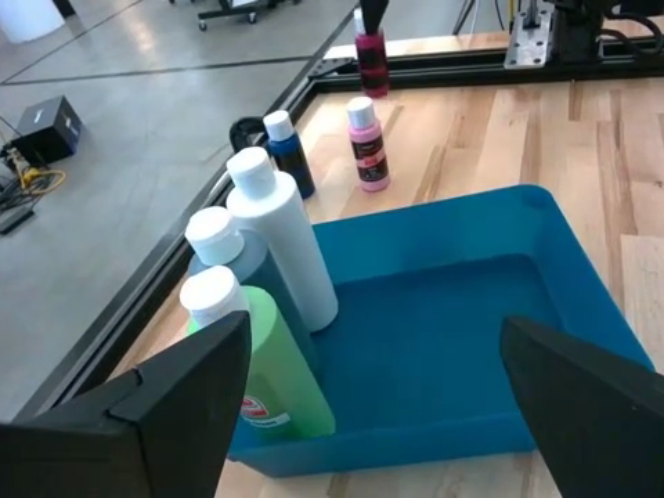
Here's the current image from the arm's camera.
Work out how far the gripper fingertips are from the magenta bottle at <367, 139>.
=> 37.5 cm
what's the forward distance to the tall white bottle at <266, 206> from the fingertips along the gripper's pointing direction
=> 18.6 cm
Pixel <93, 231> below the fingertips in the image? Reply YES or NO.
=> NO
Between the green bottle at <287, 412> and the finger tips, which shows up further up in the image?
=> The finger tips
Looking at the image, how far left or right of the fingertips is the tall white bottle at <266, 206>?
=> Left: 5.6 cm
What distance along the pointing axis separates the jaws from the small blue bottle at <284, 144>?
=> 39.0 cm
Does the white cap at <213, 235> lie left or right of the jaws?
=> Left
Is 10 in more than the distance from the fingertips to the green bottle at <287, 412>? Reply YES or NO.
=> YES
